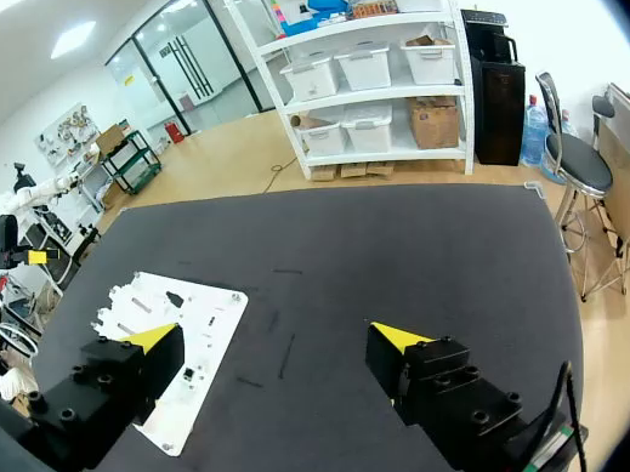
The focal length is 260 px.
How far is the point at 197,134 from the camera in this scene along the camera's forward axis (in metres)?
3.413

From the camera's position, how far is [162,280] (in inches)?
16.38

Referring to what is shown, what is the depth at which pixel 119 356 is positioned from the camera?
0.056 m

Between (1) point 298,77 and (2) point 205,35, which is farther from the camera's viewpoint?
(2) point 205,35

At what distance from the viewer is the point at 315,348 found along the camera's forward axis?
0.890 ft

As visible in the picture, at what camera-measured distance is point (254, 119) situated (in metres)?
2.976

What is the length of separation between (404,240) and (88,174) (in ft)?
13.098

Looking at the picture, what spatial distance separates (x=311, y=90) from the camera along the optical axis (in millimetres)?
1287

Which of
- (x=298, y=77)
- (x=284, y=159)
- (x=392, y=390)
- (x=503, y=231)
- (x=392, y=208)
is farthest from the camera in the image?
(x=284, y=159)

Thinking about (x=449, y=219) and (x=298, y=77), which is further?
(x=298, y=77)

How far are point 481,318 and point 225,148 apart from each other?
2.815 meters

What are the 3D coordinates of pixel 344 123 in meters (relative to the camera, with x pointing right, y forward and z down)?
(0.184, 1.408, -0.662)

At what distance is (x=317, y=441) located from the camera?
0.196 meters

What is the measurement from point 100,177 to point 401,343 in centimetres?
427.1

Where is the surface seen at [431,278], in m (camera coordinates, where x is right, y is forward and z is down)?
(0.143, 0.288, 0.051)

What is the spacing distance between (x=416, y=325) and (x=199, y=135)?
3.878 meters

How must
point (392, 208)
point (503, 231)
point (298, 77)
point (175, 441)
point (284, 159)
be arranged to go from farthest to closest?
point (284, 159)
point (298, 77)
point (392, 208)
point (503, 231)
point (175, 441)

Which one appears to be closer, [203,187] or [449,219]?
[449,219]

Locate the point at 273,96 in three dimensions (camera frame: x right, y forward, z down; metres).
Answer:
(-0.223, 1.344, -0.826)

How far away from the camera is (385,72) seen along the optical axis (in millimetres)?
1104

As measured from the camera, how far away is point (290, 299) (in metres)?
0.327

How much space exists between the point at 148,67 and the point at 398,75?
356.8 centimetres

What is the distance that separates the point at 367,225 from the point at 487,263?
0.184 meters
